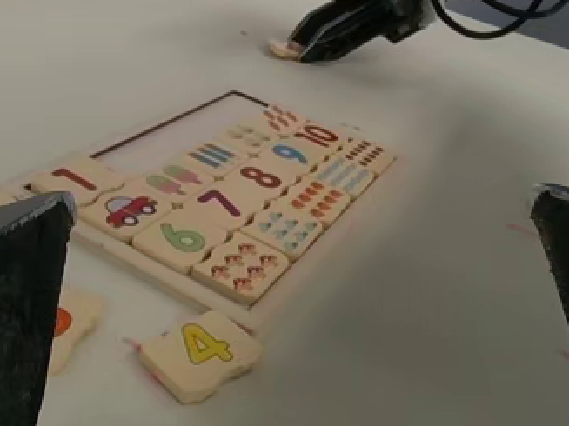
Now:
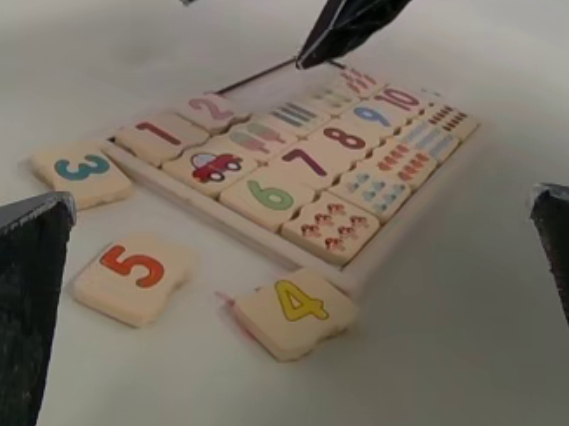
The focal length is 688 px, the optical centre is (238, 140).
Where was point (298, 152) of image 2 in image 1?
[214, 192]
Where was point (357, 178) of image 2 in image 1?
[270, 216]
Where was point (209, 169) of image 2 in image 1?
[123, 213]
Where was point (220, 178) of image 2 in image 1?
[133, 222]
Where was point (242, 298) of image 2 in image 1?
[149, 343]
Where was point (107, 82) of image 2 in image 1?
[26, 129]
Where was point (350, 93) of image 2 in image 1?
[270, 131]
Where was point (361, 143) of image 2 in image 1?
[276, 181]
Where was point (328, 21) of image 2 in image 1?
moved
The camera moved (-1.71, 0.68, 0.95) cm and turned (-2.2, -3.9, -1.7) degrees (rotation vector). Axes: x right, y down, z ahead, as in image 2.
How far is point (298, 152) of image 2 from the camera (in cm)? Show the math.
Match in image 1: (214, 192)
Lens distortion: small
Without the rotation = (214, 192) rotated by (2.2, 3.9, 1.7) degrees = (260, 165)
Shift in x = 260 - 298 = -38 px
Pixels from centre = 260 - 238 = 22 px
Depth = (focal length * move right - pixels from centre * move ahead) / shift = (688 * (-1.71) - 22 * 0.95) / (-38) = (-1176.48 - 20.9) / (-38) = -1197.38 / (-38) = 31.5 cm
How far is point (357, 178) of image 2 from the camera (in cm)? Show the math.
Match in image 1: (270, 216)
Lens distortion: small
Without the rotation = (270, 216) rotated by (2.2, 3.9, 1.7) degrees = (315, 191)
Shift in x = 315 - 357 = -42 px
Pixels from centre = 315 - 238 = 77 px
Depth = (focal length * move right - pixels from centre * move ahead) / shift = (688 * (-1.71) - 77 * 0.95) / (-42) = (-1176.48 - 73.15) / (-42) = -1249.63 / (-42) = 29.8 cm
